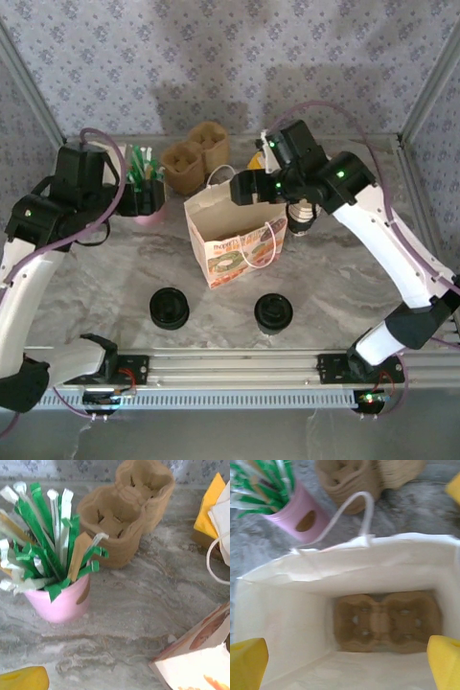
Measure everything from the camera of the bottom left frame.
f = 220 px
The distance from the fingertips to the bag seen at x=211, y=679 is 15 cm.
